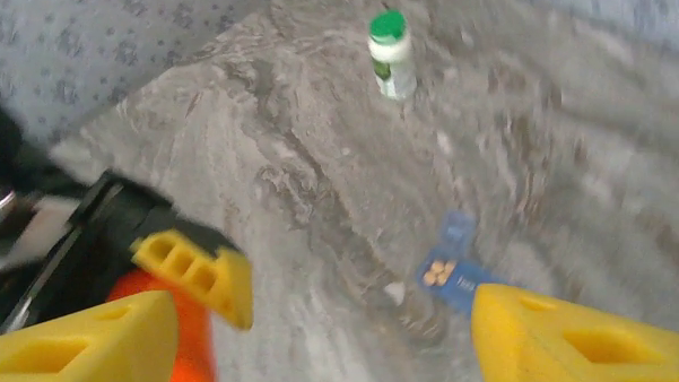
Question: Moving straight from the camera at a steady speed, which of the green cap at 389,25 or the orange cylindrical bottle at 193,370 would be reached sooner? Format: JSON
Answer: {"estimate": "the orange cylindrical bottle"}

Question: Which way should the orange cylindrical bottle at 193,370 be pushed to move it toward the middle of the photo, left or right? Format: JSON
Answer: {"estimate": "right"}

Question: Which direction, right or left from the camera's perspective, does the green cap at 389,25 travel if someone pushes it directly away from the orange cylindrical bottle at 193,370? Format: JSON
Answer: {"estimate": "right"}

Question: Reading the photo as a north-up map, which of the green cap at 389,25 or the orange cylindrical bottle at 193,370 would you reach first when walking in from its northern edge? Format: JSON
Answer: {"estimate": "the green cap"}

